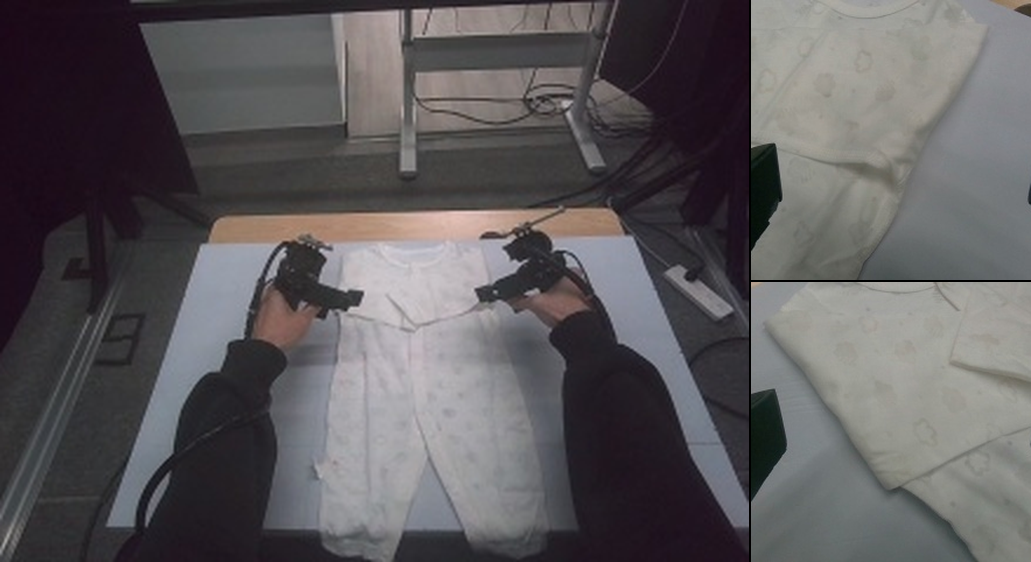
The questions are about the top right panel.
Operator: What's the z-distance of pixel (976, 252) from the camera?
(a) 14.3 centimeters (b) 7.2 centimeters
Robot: a
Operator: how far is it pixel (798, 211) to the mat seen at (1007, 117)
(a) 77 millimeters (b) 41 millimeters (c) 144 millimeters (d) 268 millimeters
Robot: c
